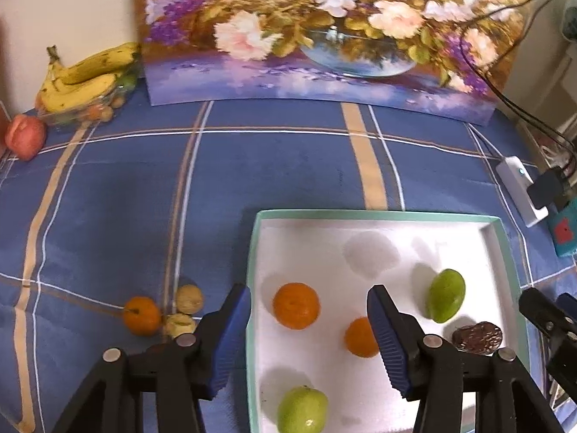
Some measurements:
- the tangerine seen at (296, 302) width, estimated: 3.7 centimetres
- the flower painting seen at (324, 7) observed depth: 25.3 centimetres
